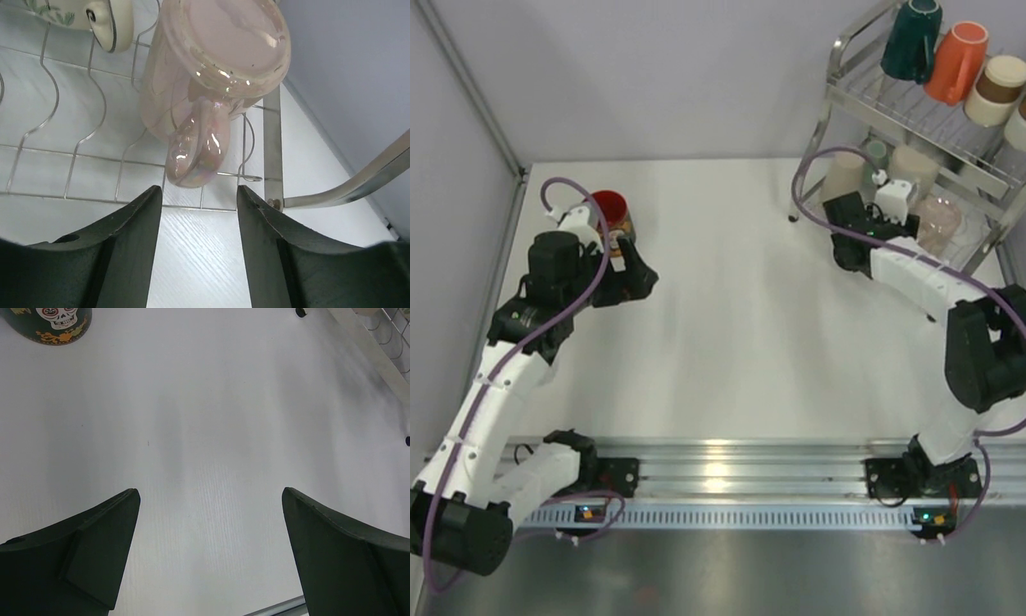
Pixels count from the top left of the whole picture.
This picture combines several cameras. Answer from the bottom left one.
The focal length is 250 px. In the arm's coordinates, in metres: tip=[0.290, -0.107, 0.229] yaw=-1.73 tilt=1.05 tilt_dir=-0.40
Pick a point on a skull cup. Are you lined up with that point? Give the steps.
Skull cup: pixel (54, 321)
Going straight down, the gripper lands at: (153, 494)
Error right in the picture ≈ -0.121 m
Error up in the picture ≈ 0.186 m
Picture right, in the arm's axes = (cos(yaw), sin(yaw)) = (cos(-1.73), sin(-1.73)) = (-0.159, -0.987)
Picture up, in the arm's axes = (-sin(yaw), cos(yaw)) = (0.987, -0.159)
Move = error right × picture right + error up × picture up = -0.121 × (-0.159, -0.987) + 0.186 × (0.987, -0.159) = (0.203, 0.090) m
Target = tip + move = (0.290, -0.107) + (0.203, 0.090) = (0.493, -0.017) m
Distance to move = √(0.203² + 0.090²) = 0.222 m
Lined up (within 0.02 m)? 0.222 ≥ 0.02, so no
